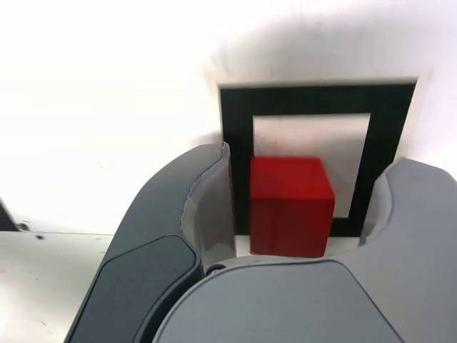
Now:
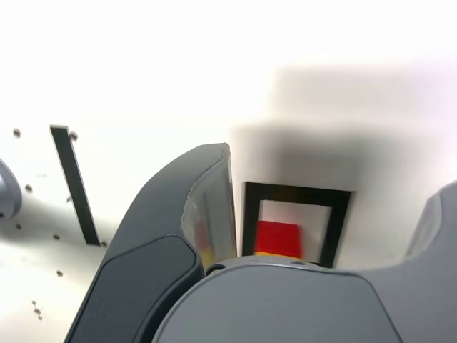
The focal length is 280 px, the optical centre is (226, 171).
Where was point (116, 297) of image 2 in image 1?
on the gripper
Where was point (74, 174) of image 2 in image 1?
out of view
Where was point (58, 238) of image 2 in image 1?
out of view
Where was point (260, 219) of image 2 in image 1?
[257, 153]
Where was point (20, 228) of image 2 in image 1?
out of view
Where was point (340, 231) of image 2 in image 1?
[387, 157]
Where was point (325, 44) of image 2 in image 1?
out of view
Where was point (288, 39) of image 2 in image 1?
out of view
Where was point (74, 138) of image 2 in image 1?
out of view
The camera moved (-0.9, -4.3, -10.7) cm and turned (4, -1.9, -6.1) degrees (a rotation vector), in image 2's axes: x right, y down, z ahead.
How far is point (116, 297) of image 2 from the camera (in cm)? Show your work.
In image 1: it moves with the camera, so can't triangulate
Depth by eye ≈ 6.2 cm
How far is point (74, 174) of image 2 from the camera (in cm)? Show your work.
In image 1: out of view, so can't triangulate
Depth by eye ≈ 29.0 cm
